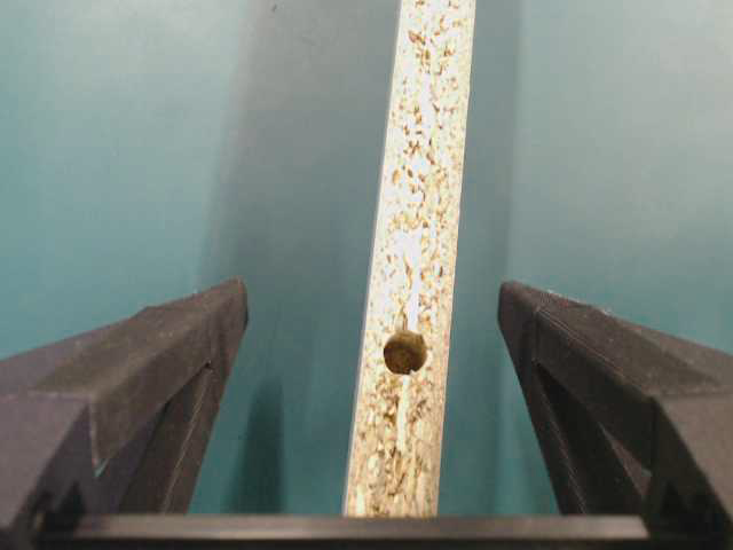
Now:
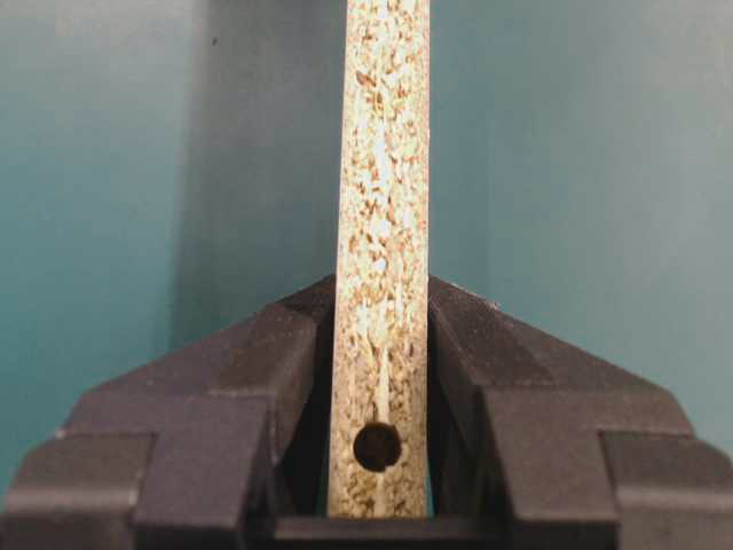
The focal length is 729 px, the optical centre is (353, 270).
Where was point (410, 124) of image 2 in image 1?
[453, 79]
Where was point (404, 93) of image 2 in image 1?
[450, 53]
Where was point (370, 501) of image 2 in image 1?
[395, 397]
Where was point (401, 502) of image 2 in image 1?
[423, 400]
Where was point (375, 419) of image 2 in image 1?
[404, 328]
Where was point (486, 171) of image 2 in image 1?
[512, 145]
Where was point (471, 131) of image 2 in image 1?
[501, 108]
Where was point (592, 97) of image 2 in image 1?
[614, 90]
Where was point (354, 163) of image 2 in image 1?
[401, 108]
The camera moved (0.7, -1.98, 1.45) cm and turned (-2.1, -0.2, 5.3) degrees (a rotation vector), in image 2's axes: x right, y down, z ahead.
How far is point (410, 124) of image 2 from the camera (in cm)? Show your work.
Match in image 1: (453, 79)
Lens distortion: small
Corrected for the turn = (453, 79) rotated by (2.1, 0.2, -5.3) degrees = (437, 41)
Parallax in y = 41 − 124 = -83 px
Pixels from centre = 41 − 270 = -229 px
Depth = (focal length × move down − pixels from centre × move ahead) ÷ parallax = (729 × (-1.98) − (-229) × 1.45) ÷ (-83) = (-1443.42 − (-332.05)) ÷ (-83) = -1111.37 ÷ (-83) = 13.4 cm
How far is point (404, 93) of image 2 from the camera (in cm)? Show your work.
Match in image 1: (450, 53)
Lens distortion: small
Corrected for the turn = (450, 53) rotated by (2.1, 0.2, -5.3) degrees = (432, 15)
Parallax in y = 15 − 93 = -78 px
Pixels from centre = 15 − 270 = -255 px
Depth = (focal length × move down − pixels from centre × move ahead) ÷ parallax = (729 × (-1.98) − (-255) × 1.45) ÷ (-78) = (-1443.42 − (-369.75)) ÷ (-78) = -1073.67 ÷ (-78) = 13.8 cm
